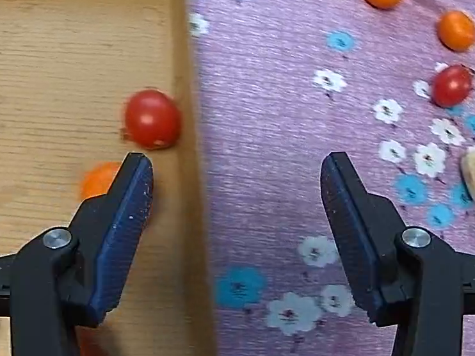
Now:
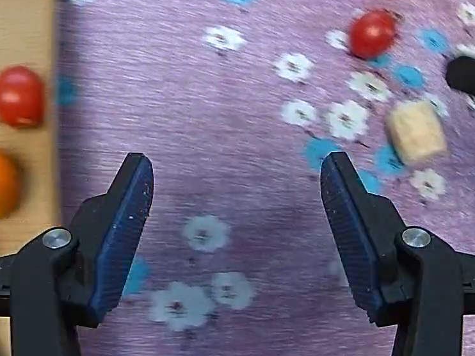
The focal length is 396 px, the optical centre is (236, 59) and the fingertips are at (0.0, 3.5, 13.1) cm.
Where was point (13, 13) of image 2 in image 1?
[130, 35]
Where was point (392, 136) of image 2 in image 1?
[464, 175]
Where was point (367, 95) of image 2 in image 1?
[445, 139]
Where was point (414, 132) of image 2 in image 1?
out of view
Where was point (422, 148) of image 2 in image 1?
out of view
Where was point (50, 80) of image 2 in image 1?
[185, 107]
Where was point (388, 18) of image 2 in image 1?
[466, 73]
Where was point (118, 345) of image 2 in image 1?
[234, 349]
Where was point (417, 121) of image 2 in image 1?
out of view
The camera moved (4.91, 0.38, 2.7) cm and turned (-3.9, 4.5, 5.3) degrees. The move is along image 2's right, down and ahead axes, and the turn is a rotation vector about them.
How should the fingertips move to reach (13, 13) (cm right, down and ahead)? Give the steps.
Same point in image 1: (130, 35)
Lens distortion: too large to triangulate
Depth by eye ≈ 21.8 cm
Right of the camera ≈ -13.9 cm
Down from the camera ≈ -2.9 cm
From the fingertips = (right, down, depth) - fingertips = (-13.9, -2.9, 21.8) - (0.0, 3.5, 13.1) = (-13.9, -6.4, 8.7) cm
Between the fingers? no
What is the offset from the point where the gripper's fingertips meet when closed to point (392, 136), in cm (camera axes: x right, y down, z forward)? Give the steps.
Same point in image 1: (464, 175)
Lens distortion: too large to triangulate
Depth by eye ≈ 20.3 cm
Right of the camera ≈ 8.6 cm
Down from the camera ≈ 4.2 cm
From the fingertips = (right, down, depth) - fingertips = (8.6, 4.2, 20.3) - (0.0, 3.5, 13.1) = (8.6, 0.7, 7.2) cm
Between the fingers? no
